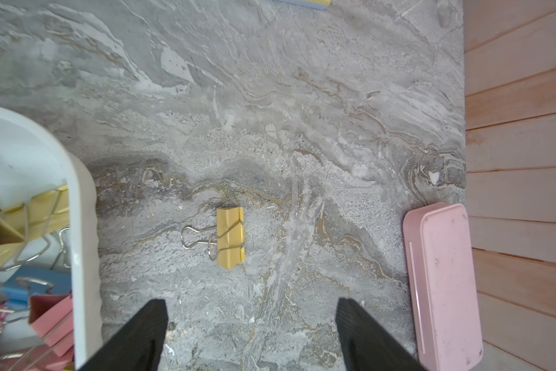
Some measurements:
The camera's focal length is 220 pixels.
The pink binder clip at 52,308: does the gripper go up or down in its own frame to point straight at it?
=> Down.
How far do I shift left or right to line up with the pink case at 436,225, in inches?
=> Right: 8.9 inches.
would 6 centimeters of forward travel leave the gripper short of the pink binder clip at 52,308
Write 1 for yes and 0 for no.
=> 0
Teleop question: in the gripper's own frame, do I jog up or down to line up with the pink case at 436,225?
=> Down.
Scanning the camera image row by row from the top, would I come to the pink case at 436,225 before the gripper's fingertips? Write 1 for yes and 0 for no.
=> 1.
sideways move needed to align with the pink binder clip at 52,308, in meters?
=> Left: 0.133 meters.
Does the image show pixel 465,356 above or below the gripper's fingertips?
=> Below.
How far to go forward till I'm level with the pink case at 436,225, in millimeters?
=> ~166 millimeters.
